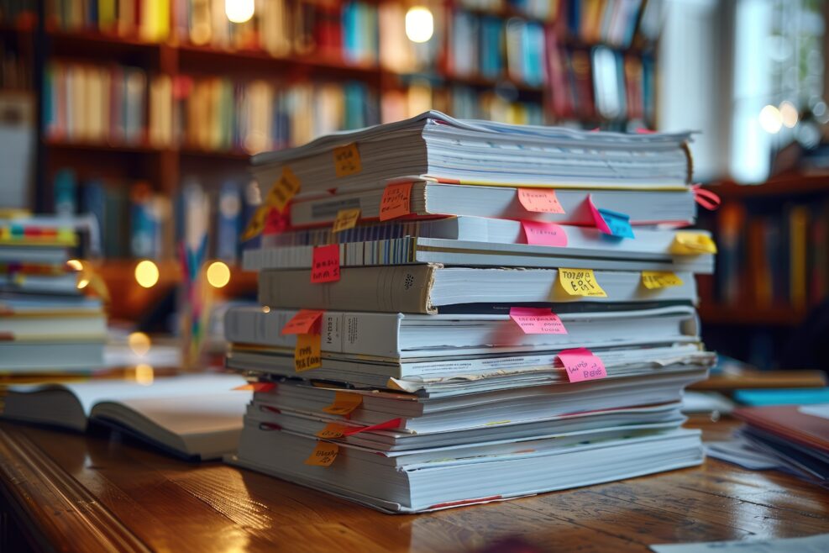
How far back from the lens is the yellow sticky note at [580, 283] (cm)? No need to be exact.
96 cm

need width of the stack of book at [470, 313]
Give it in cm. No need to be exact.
28 cm

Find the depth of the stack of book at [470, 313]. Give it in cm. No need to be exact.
91 cm

